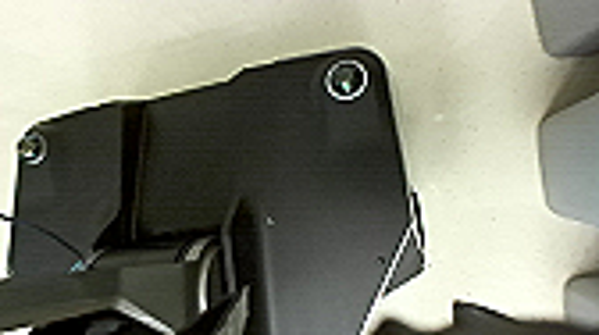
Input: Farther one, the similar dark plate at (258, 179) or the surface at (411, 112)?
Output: It would be the surface at (411, 112).
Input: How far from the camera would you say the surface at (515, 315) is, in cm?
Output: 58.9 cm, roughly.
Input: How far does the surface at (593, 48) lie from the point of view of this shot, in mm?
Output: That's 594 mm.
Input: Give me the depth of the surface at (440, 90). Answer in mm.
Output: Estimated at 655 mm.
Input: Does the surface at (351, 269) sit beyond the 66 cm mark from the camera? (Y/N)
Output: N
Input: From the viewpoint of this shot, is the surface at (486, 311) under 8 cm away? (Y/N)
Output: N
